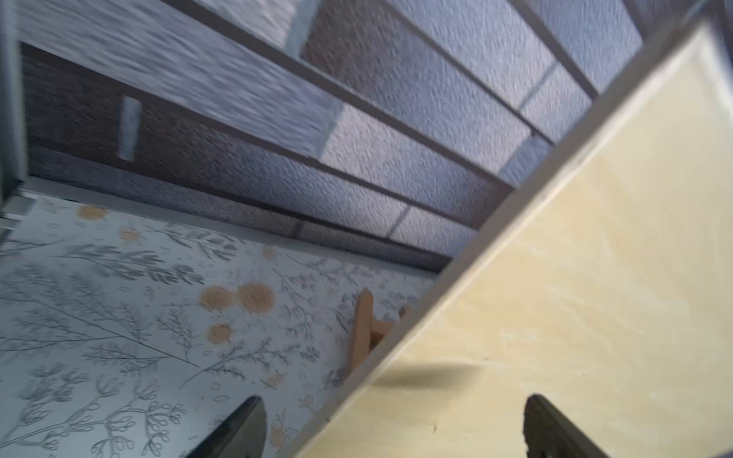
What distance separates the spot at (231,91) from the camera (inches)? 13.0
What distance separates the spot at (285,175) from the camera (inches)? 16.1
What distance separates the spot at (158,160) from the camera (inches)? 14.2
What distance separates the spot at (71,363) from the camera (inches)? 9.4
